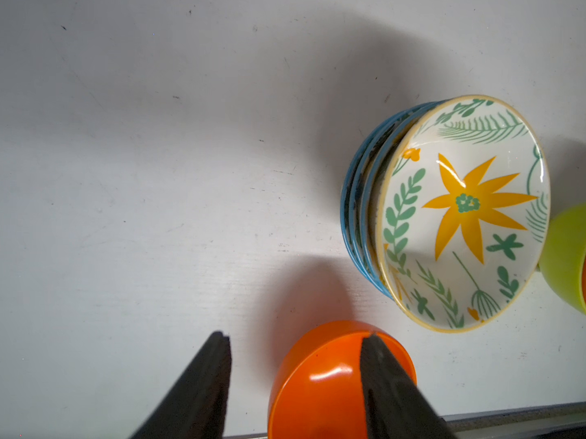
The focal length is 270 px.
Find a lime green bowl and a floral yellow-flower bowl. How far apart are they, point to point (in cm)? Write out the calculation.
Lime green bowl: pixel (575, 225), depth ≈ 25.5 cm
Floral yellow-flower bowl: pixel (464, 190), depth ≈ 19.4 cm
Difference across the image ≈ 14.4 cm
Depth difference = 25.5 − 19.4 = 6.1 cm
Total distance = √(difference across the image² + depth difference²) = √(14.4² + 6.1²) = 15.6 cm
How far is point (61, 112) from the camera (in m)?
0.167
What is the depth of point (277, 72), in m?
0.201
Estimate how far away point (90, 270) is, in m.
0.182
